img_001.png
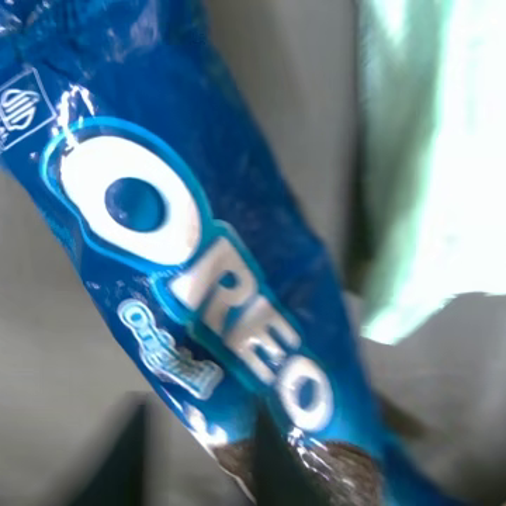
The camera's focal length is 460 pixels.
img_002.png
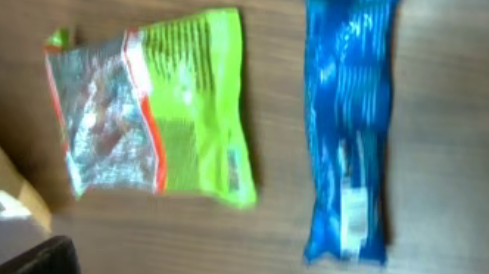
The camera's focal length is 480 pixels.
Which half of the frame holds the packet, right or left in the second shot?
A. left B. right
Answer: B
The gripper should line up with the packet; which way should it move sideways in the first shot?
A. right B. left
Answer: B
